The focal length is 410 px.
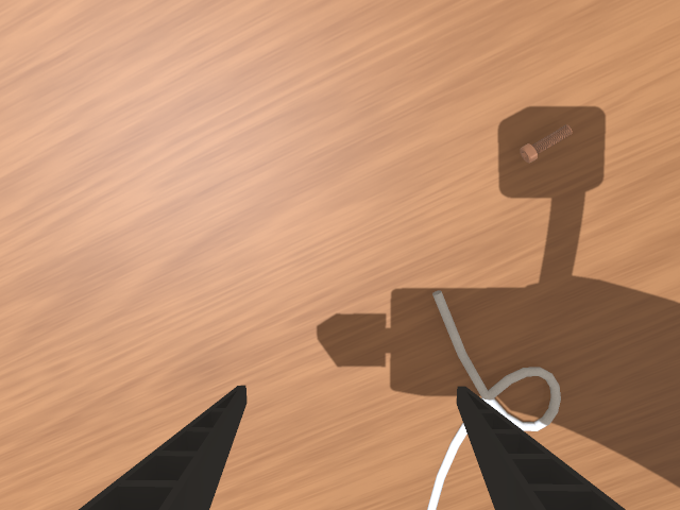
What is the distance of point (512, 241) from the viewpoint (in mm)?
229

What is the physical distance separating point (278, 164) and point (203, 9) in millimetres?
83

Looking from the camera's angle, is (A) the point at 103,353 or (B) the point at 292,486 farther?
(B) the point at 292,486

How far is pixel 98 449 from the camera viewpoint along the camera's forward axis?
0.26 m

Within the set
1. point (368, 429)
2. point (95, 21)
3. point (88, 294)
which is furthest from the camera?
point (368, 429)

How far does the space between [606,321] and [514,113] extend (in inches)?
5.24

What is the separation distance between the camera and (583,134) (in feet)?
0.70

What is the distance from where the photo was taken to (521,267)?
0.23 metres

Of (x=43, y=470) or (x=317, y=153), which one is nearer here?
(x=317, y=153)

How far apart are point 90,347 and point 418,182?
217mm

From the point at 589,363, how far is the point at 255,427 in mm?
209

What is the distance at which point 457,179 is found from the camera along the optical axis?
0.22m

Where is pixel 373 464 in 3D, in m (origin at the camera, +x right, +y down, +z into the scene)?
(0.022, 0.136, 0.265)

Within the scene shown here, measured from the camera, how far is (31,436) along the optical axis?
0.859 ft

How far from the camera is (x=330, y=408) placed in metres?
0.26

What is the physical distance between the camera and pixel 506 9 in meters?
0.20

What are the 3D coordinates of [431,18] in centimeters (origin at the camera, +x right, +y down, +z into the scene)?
(4.6, -11.7, 20.2)
